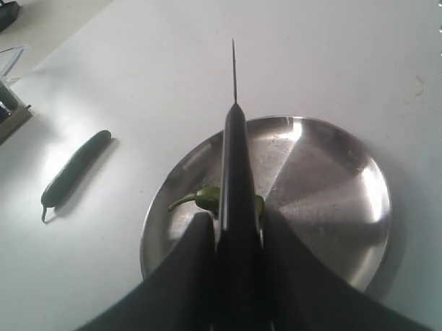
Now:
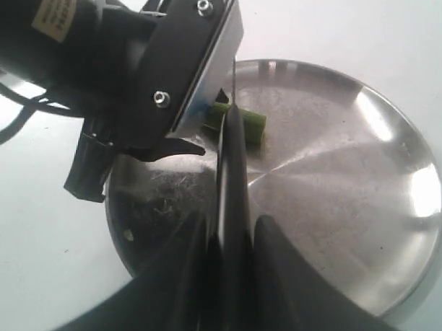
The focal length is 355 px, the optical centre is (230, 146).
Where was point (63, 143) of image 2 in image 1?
[106, 234]
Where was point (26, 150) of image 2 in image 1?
[80, 247]
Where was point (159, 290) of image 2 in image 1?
on the gripper
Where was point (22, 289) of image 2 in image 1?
out of view
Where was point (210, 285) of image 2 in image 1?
on the gripper
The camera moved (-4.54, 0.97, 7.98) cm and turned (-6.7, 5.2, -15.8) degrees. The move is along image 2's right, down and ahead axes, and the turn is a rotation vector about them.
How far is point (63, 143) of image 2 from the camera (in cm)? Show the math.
Same point in image 1: (106, 234)
Lens distortion: small
Without the rotation = (106, 234) rotated by (6.7, -5.2, 15.8) degrees = (57, 152)
Parallax in y = 152 - 143 = 9 px, too small to triangulate
Depth ≈ 35.1 cm
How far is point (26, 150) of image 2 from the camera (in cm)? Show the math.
Same point in image 1: (80, 247)
Lens distortion: small
Without the rotation = (80, 247) rotated by (6.7, -5.2, 15.8) degrees = (27, 158)
Parallax in y = 158 - 150 = 8 px, too small to triangulate
Depth ≈ 35.1 cm
